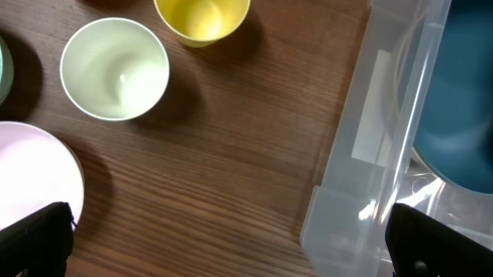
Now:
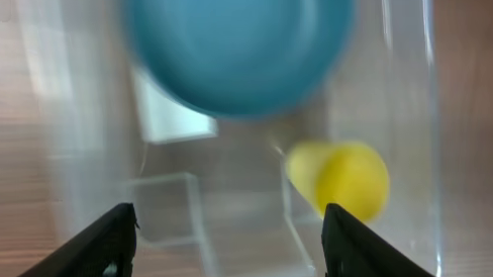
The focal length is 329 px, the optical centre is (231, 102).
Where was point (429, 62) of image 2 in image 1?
out of view
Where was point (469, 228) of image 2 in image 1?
out of view
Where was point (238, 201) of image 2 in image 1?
hidden
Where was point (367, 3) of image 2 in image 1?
out of view
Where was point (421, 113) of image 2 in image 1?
out of view
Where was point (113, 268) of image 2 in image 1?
on the gripper
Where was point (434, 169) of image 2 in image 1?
out of view
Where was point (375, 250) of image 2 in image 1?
on the gripper
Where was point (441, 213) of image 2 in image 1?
out of view
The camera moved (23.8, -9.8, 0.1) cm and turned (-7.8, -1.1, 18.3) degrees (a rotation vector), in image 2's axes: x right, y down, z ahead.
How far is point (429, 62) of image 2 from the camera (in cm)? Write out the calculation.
Same point in image 1: out of view, so can't triangulate
Estimated depth: about 39.5 cm
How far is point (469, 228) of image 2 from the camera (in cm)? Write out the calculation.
Same point in image 1: out of view, so can't triangulate
Estimated depth: about 41.8 cm
